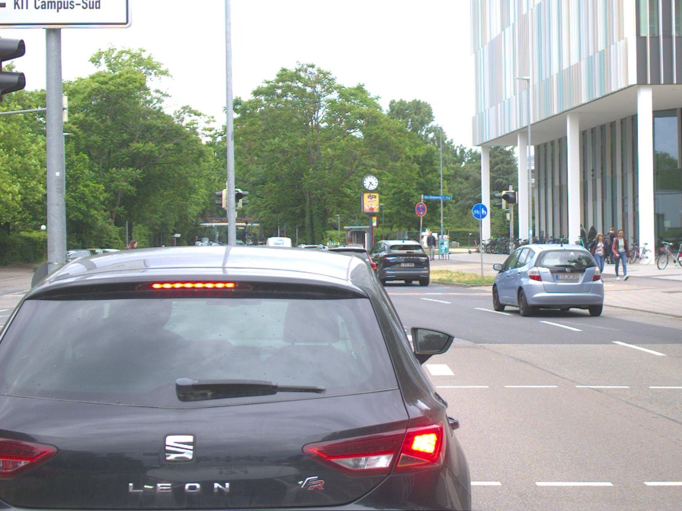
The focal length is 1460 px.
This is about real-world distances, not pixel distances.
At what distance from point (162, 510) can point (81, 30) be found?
12667 mm

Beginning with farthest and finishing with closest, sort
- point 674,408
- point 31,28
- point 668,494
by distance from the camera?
point 31,28 → point 674,408 → point 668,494

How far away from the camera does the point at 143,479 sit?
4.00 metres

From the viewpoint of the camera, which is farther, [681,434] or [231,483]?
[681,434]

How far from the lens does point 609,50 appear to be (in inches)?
2825

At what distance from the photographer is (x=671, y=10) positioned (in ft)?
216

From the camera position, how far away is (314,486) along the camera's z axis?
407 cm

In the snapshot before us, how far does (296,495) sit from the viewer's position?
13.2 feet

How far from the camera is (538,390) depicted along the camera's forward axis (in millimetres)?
14607

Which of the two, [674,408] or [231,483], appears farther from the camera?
[674,408]

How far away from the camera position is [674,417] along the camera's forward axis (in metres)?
12.3

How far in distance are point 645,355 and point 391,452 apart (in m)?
15.3

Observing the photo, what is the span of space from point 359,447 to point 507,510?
13.5ft

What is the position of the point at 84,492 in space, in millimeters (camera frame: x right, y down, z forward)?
(-705, 647, 4025)

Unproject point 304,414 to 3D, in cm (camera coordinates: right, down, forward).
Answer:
(-10, 44, 410)

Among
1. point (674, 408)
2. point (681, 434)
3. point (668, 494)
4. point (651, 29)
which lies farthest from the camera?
point (651, 29)

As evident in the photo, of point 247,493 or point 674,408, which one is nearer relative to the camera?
point 247,493

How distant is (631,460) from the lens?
31.9 feet

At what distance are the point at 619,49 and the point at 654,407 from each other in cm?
5902

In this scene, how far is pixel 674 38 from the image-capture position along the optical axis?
65.7m

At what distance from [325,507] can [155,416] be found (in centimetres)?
54

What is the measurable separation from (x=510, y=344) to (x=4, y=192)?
56.6 metres

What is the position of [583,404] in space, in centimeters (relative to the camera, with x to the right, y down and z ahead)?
(220, 134, 1325)
